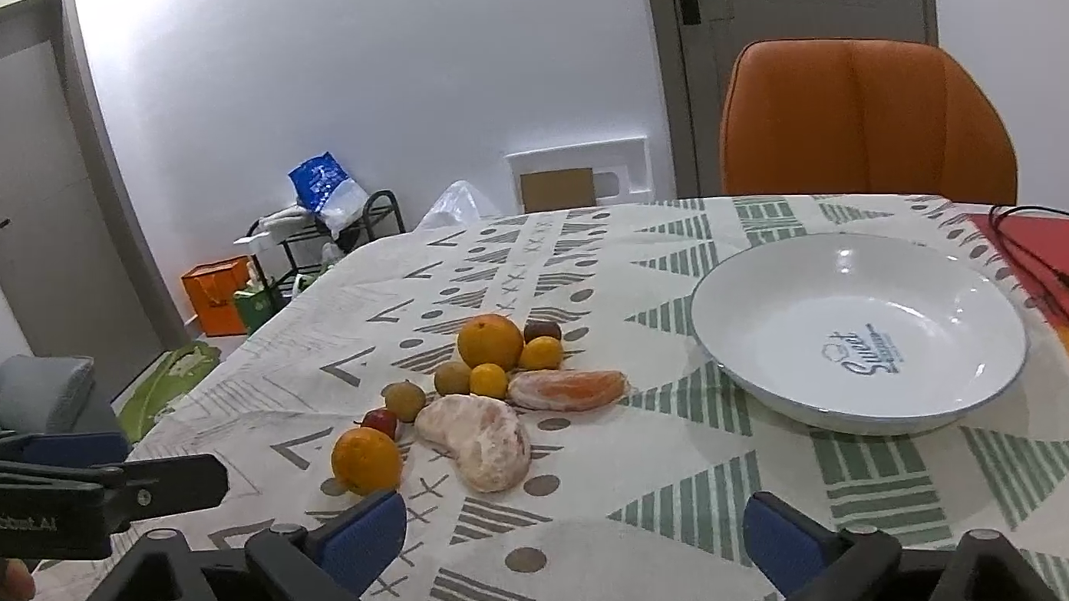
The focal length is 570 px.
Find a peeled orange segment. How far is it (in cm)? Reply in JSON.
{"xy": [537, 390], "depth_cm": 33.2}
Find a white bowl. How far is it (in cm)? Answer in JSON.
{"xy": [848, 331], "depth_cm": 34.1}
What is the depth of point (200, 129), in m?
1.96
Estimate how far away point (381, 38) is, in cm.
166.1
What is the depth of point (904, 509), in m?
0.23
